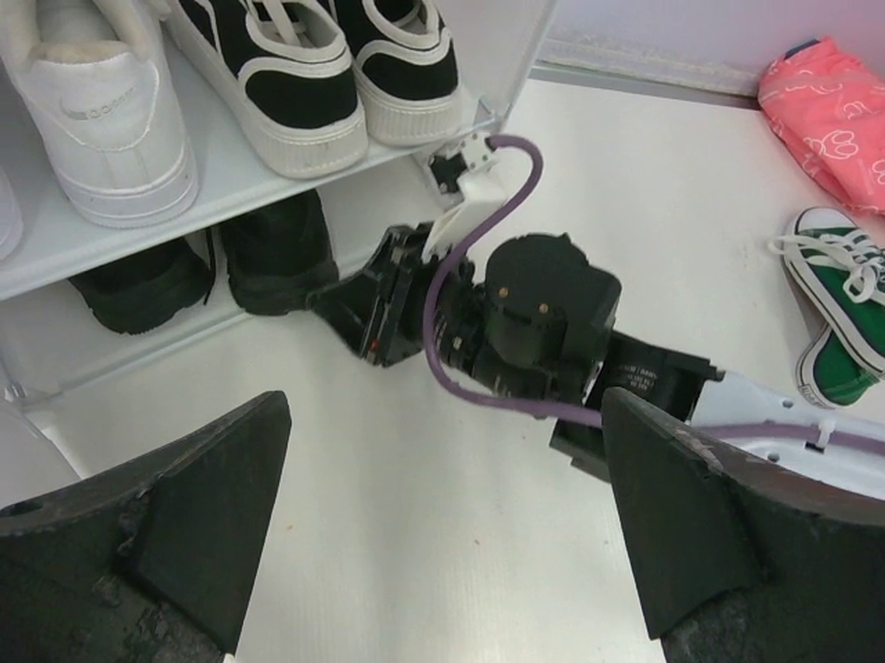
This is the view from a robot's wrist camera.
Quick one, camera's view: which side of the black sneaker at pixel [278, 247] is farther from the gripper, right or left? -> left
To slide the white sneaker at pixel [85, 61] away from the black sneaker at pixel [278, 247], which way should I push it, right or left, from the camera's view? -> left
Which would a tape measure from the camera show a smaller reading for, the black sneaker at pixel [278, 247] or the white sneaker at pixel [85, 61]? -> the white sneaker
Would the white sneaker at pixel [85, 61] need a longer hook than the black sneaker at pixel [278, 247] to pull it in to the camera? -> no
